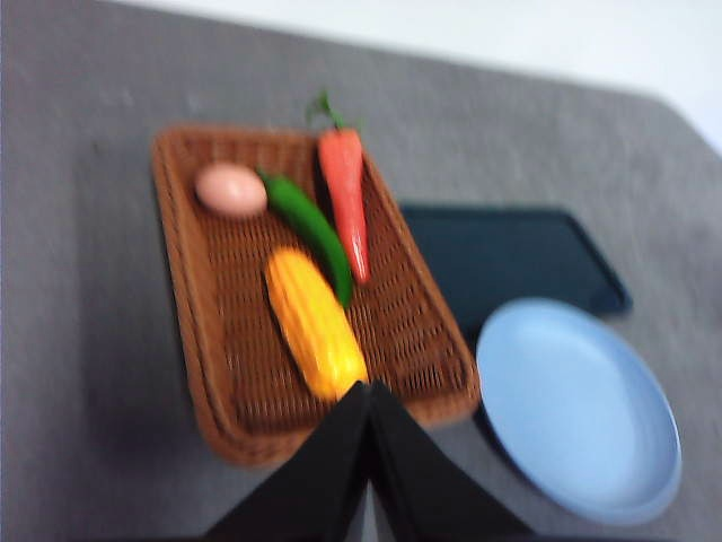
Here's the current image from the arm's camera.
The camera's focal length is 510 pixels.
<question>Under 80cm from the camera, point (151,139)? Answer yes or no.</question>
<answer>yes</answer>
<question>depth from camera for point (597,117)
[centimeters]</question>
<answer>89.1cm</answer>
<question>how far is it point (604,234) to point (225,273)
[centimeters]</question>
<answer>49.1cm</answer>
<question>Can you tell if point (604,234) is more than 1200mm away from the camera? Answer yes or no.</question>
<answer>no</answer>
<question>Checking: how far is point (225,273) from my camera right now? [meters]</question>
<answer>0.416m</answer>
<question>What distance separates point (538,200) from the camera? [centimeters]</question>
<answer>66.3cm</answer>
